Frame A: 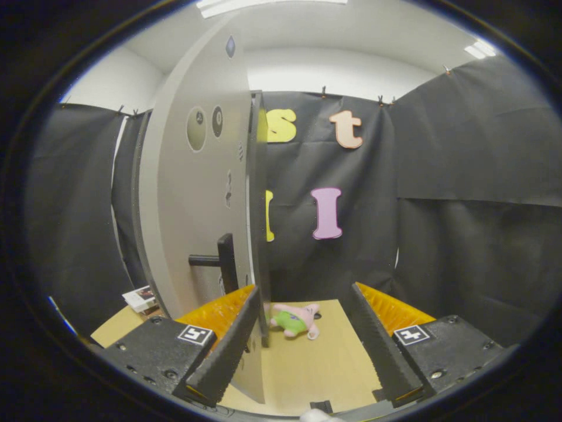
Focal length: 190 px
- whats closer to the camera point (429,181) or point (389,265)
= point (429,181)
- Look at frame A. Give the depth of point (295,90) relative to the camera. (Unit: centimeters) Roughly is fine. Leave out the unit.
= 94
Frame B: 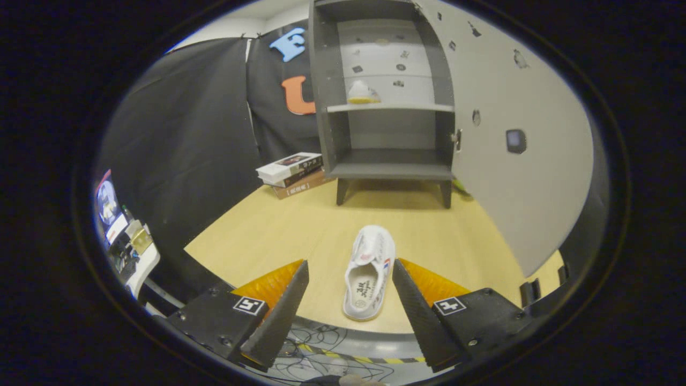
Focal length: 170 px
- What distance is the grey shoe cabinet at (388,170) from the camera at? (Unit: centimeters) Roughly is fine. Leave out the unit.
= 47
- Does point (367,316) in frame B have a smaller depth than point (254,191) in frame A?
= yep
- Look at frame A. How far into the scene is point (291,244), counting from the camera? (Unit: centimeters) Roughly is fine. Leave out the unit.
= 100
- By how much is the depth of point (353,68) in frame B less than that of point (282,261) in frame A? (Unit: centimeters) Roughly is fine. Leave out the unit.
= 50
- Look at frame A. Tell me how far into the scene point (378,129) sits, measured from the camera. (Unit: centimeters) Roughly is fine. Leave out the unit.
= 92
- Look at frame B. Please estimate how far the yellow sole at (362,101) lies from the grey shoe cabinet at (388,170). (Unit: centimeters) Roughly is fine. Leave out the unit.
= 23
